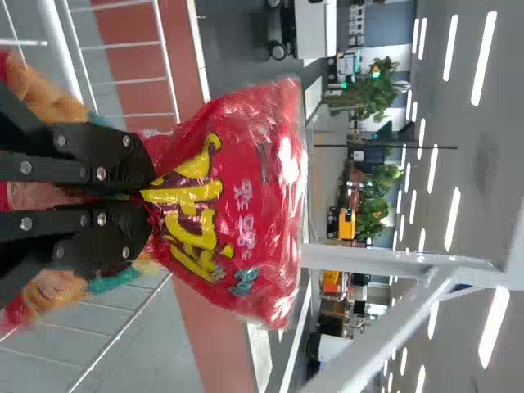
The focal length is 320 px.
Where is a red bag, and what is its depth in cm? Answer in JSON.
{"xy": [226, 200], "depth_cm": 18.1}
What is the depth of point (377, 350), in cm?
18.1
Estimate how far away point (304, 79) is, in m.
5.233
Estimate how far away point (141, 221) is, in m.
0.155
